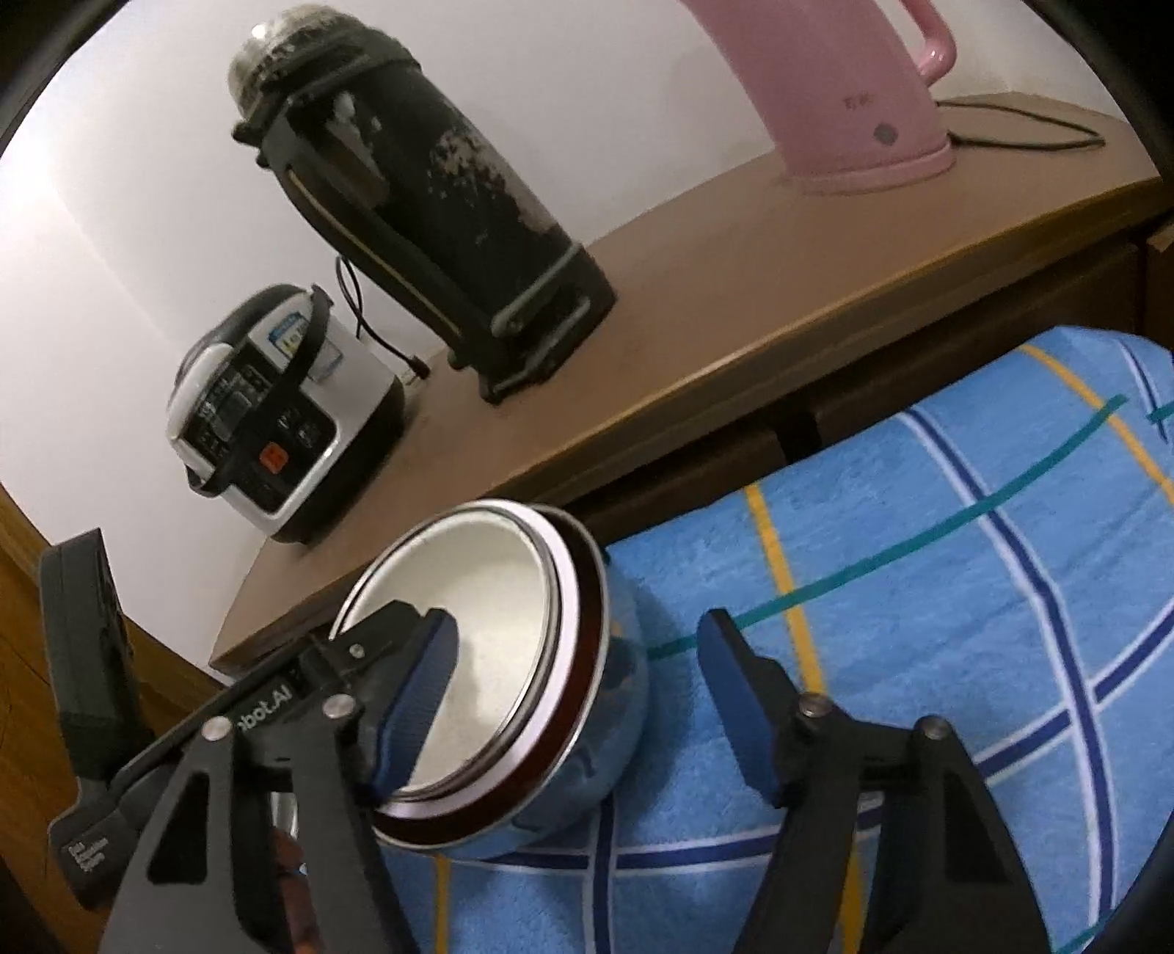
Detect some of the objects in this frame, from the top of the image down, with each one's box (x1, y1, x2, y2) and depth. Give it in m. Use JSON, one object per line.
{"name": "white rice cooker", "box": [167, 285, 404, 542], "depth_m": 0.297}
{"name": "round metal pot", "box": [331, 500, 649, 859], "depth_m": 0.101}

